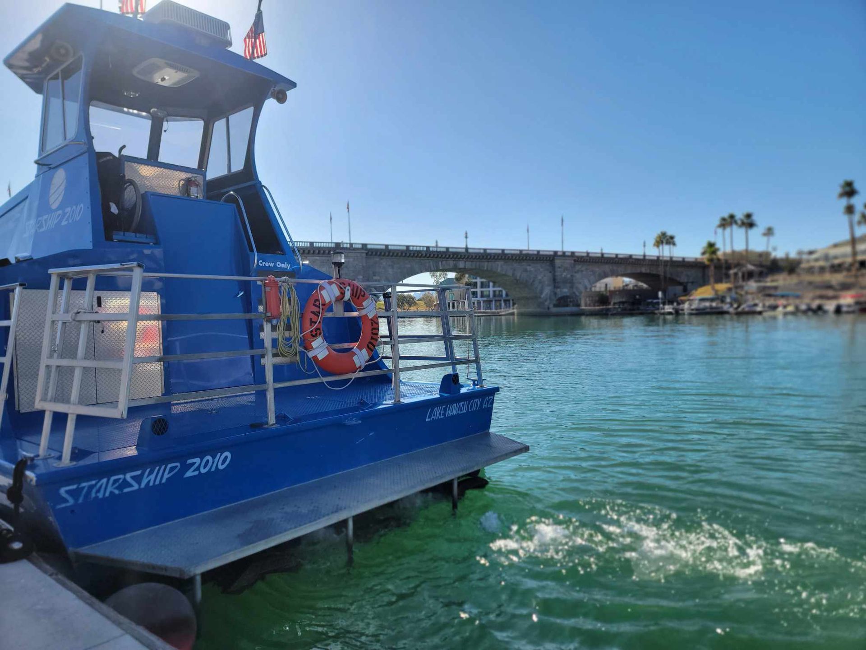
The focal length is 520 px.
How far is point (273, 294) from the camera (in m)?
4.434
